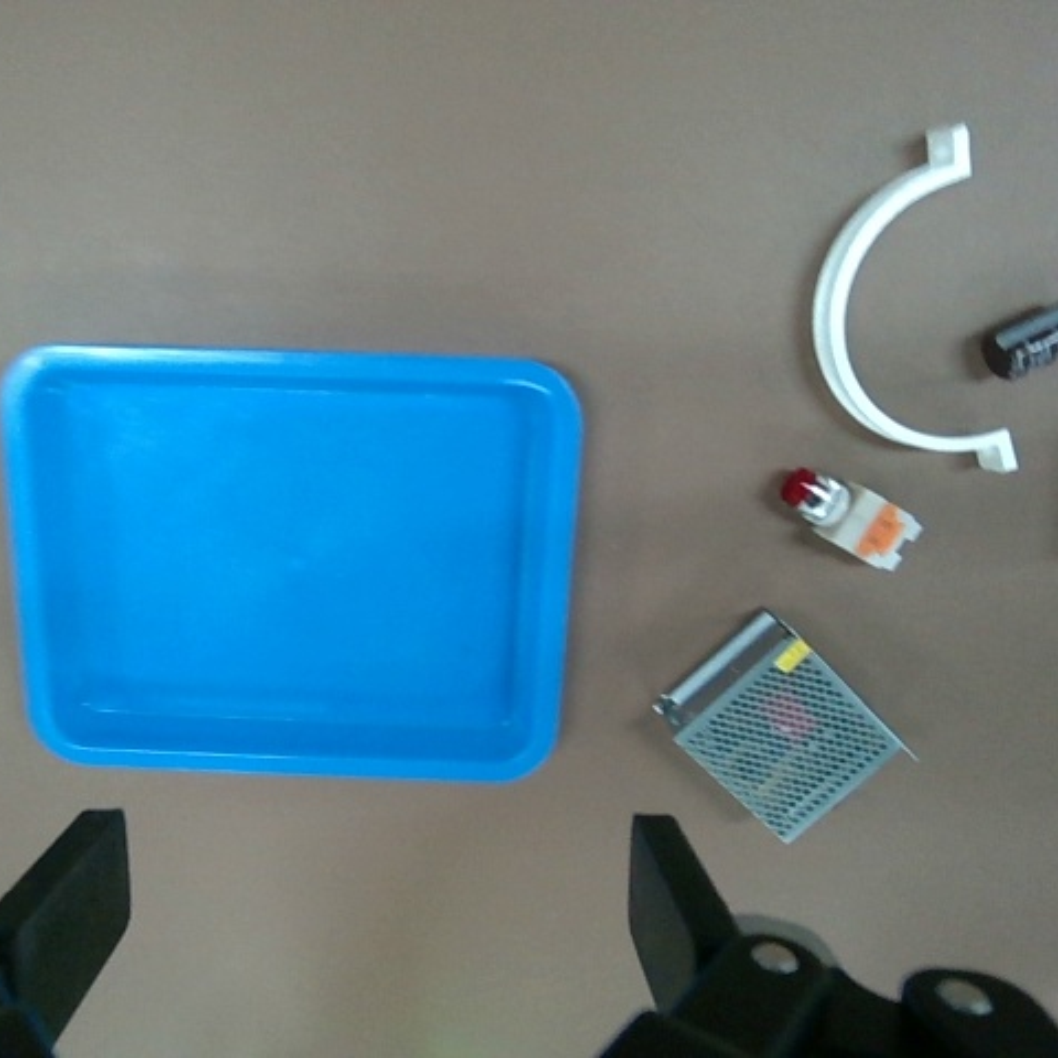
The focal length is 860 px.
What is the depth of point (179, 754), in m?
0.546
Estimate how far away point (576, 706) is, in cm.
56.2
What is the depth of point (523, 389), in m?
0.486
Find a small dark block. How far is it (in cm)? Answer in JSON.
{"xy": [1039, 338], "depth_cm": 48.1}
